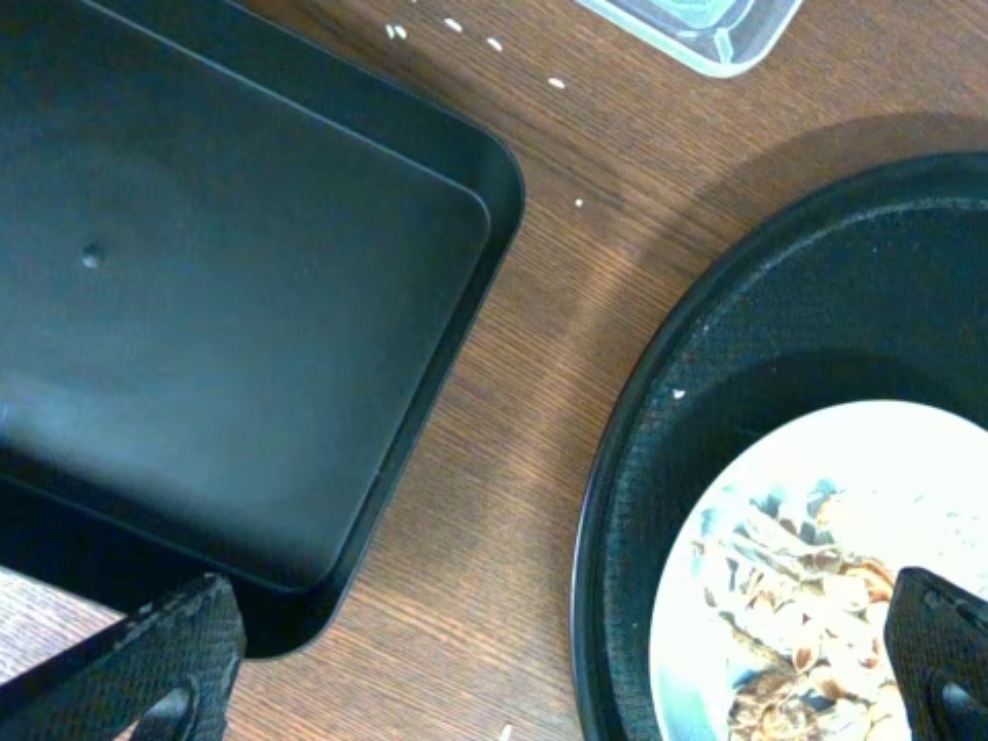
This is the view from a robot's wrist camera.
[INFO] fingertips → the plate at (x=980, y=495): 25.6 cm
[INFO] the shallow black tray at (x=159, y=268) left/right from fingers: left: 15.0 cm
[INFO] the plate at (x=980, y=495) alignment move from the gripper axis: right: 17.5 cm and down: 9.8 cm
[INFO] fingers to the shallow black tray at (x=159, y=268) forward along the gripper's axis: 16.3 cm
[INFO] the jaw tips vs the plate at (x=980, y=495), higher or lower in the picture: lower
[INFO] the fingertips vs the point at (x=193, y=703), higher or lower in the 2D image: higher
